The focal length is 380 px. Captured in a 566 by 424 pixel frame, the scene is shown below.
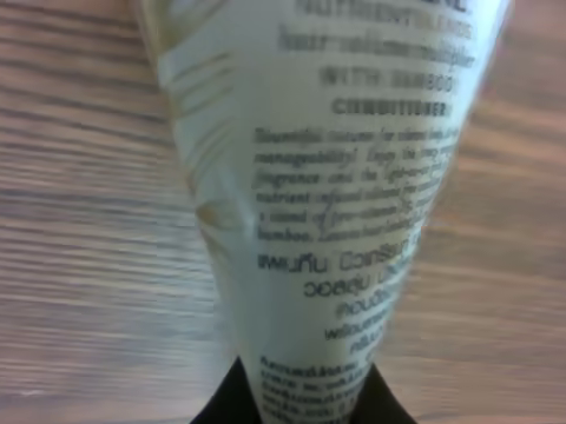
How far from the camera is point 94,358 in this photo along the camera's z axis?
14.7 cm

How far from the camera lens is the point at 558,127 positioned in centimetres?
11.1

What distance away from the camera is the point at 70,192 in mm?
118

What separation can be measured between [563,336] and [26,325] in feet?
0.672

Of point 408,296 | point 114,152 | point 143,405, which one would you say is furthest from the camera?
point 143,405

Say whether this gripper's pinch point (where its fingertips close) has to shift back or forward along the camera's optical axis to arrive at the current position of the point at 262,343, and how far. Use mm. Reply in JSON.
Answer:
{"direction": "back", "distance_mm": 31}

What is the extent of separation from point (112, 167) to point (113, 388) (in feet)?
0.304

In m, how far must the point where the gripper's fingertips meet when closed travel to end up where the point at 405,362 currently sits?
0.077

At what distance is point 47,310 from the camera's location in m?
0.137

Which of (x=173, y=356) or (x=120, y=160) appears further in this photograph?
(x=173, y=356)

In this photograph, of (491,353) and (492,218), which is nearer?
(492,218)

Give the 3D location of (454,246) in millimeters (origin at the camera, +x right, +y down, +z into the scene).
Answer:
(59, 12, 129)

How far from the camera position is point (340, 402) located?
0.196ft

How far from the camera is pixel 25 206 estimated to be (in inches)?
4.73

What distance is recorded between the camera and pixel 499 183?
0.119 meters

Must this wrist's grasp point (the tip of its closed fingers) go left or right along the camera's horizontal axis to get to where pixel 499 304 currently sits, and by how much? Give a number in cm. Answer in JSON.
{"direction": "right", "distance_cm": 7.7}

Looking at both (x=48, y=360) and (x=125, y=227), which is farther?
(x=48, y=360)

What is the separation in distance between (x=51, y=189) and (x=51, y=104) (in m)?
0.026

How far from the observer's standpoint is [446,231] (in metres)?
0.126

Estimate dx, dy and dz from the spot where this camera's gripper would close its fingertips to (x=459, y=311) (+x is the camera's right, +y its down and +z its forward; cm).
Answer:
(6.2, 0.3, 4.6)

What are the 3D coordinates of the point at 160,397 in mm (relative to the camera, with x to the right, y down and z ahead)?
(-49, 75, 157)

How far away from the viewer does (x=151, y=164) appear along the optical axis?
11.5 cm

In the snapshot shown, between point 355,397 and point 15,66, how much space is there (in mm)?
114

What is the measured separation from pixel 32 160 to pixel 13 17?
0.038 meters

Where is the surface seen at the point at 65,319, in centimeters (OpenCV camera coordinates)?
(-7.7, 3.8, 13.9)

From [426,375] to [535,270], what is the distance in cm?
6.1

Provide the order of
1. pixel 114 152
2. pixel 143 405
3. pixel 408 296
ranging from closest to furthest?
pixel 114 152 → pixel 408 296 → pixel 143 405
